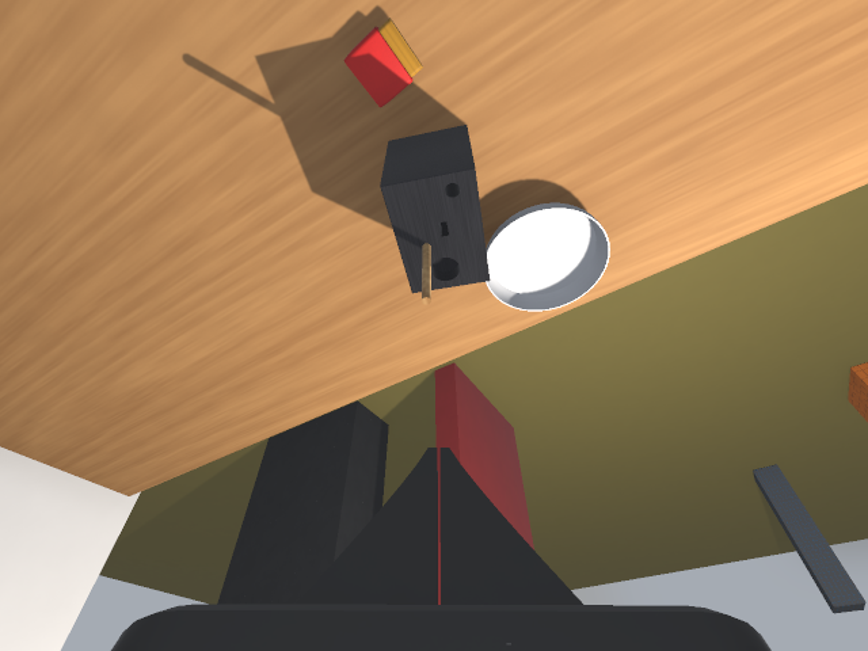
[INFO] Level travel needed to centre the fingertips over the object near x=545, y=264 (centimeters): 10.0
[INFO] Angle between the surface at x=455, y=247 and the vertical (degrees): 90
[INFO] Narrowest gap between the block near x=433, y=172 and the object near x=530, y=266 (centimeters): 0.6
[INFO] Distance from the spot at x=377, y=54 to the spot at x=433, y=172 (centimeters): 7.2
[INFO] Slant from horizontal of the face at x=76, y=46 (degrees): 0
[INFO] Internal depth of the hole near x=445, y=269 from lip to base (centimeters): 0.9
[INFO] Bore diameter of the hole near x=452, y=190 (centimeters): 0.8
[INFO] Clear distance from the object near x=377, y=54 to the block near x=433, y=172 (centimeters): 2.2
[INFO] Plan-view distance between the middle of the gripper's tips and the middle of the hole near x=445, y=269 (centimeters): 2.8
